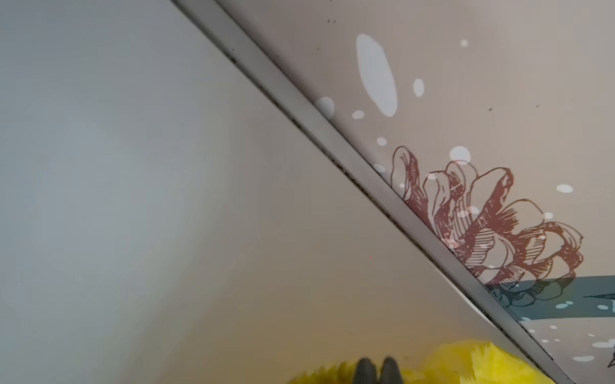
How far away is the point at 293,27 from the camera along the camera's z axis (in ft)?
0.813

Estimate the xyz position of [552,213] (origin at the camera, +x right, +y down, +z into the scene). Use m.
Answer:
(0.209, 0.017, 0.262)

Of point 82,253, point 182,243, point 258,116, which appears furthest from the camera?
point 258,116

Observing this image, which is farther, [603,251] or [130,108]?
[603,251]

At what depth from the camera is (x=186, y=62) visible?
0.227m

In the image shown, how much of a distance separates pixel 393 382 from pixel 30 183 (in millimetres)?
181

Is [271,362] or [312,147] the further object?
[312,147]

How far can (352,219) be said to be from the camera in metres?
0.277

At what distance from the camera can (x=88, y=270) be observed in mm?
190

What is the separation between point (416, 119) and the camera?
25.7 centimetres

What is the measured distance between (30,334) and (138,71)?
12.7 cm

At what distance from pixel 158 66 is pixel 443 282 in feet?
0.937

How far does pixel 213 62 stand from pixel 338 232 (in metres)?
0.139

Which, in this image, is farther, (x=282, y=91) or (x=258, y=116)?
(x=282, y=91)

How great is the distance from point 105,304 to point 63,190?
54 mm

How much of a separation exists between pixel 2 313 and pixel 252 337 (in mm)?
111

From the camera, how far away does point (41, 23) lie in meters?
0.194

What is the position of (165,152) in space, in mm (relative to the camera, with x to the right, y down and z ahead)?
(-77, -21, 213)

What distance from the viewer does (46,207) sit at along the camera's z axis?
0.610ft

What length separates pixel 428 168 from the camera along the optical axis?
0.958 feet

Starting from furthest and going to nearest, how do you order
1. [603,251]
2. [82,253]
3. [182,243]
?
[603,251] → [182,243] → [82,253]

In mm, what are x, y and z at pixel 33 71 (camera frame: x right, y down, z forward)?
(-126, -54, 190)

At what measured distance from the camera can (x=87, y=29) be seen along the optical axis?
0.667 ft
